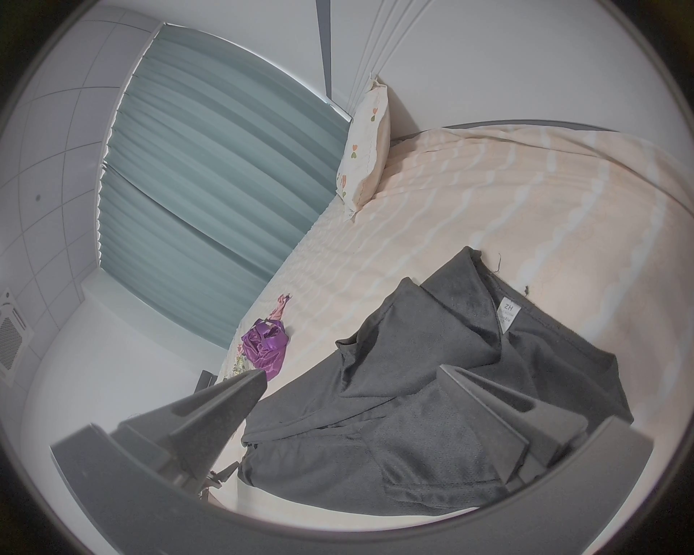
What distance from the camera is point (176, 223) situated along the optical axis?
134.4 cm

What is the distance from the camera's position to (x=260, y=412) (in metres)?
0.358

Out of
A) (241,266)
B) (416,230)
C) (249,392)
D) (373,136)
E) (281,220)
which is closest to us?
(249,392)

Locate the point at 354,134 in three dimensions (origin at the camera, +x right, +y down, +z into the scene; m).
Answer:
(0.028, -0.445, 0.496)

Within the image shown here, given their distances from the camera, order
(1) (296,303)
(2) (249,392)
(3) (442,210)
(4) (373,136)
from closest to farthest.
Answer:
1. (2) (249,392)
2. (3) (442,210)
3. (4) (373,136)
4. (1) (296,303)

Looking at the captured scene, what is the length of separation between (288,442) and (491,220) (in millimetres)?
438

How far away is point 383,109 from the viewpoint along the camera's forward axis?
0.401 metres

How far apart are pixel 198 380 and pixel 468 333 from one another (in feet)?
10.223

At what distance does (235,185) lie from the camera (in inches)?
52.43

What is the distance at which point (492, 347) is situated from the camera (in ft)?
0.349

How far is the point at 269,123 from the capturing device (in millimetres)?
1106

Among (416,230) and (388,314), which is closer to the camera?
(388,314)

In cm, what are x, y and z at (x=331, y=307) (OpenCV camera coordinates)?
(-3.1, 6.3, 39.1)

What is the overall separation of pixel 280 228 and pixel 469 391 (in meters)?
1.735

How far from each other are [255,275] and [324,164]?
1.254 m

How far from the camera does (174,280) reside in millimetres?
1657

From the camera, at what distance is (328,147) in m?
1.292

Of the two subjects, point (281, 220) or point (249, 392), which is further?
point (281, 220)

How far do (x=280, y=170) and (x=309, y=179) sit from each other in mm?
252

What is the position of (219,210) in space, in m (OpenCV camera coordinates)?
(-1.127, -0.603, 1.422)

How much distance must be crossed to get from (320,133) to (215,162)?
889mm

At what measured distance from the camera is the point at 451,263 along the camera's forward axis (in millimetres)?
182

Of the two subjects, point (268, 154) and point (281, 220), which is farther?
point (281, 220)
